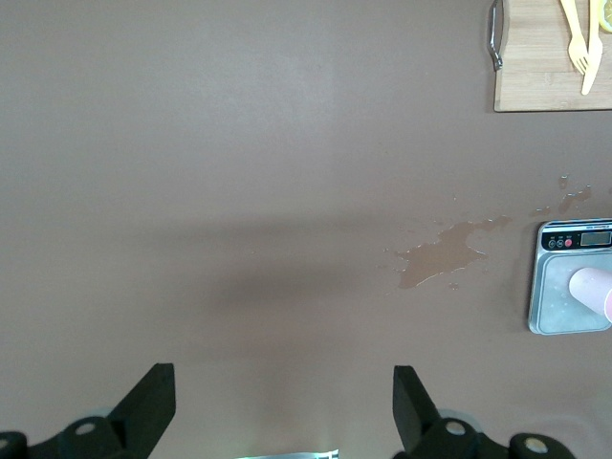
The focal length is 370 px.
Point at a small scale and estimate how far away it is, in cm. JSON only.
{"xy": [572, 246], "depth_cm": 61.5}
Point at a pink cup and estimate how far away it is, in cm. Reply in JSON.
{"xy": [589, 282], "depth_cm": 57.9}
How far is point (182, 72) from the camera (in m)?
0.518
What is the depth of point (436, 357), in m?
0.664
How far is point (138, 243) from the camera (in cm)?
56.7
